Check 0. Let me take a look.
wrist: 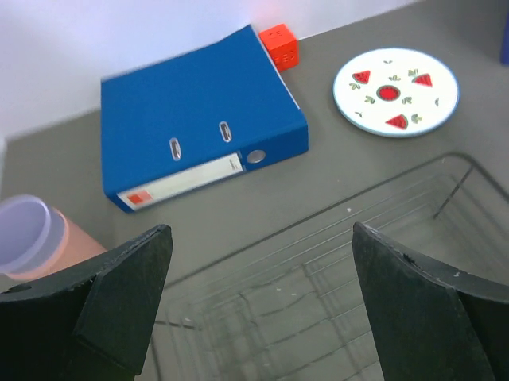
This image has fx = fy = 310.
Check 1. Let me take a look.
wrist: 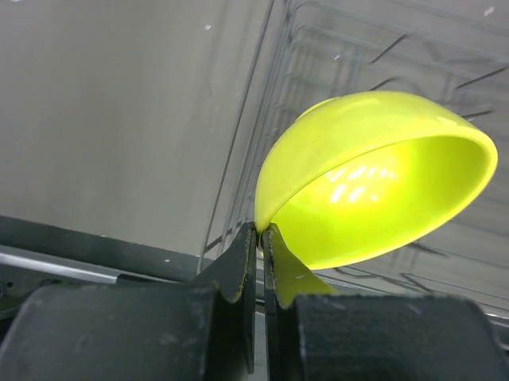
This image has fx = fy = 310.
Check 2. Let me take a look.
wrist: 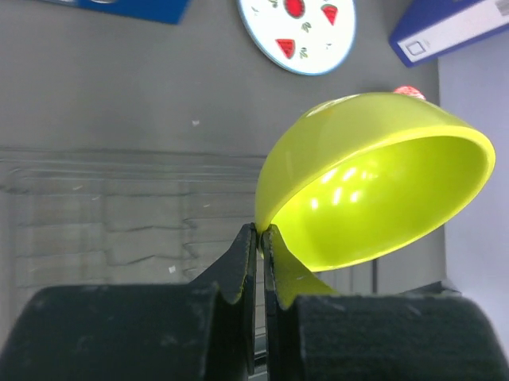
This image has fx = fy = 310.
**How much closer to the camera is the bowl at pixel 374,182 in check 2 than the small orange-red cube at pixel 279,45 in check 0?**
38.3 cm

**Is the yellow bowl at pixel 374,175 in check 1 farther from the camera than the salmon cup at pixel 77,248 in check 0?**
nope

